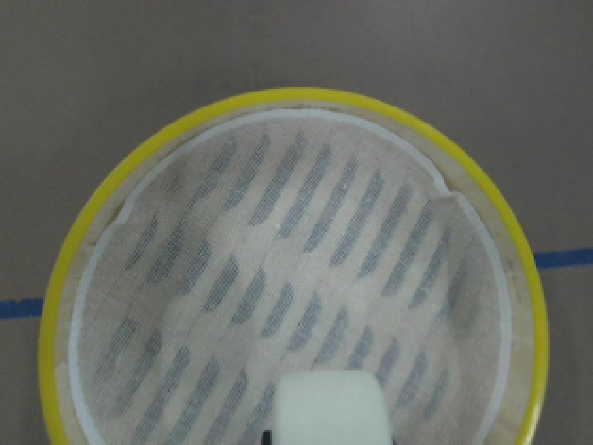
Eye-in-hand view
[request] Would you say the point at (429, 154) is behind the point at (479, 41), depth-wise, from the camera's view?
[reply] Nope
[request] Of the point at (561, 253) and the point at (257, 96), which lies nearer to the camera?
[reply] The point at (257, 96)
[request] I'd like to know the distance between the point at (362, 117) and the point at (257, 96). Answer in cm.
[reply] ~5.3 cm
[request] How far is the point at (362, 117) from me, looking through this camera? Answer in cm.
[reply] ~21.3 cm
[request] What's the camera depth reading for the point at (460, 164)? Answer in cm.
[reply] ~21.1 cm
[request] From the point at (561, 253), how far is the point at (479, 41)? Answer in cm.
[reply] ~13.8 cm
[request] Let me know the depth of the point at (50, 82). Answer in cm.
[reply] ~23.3 cm
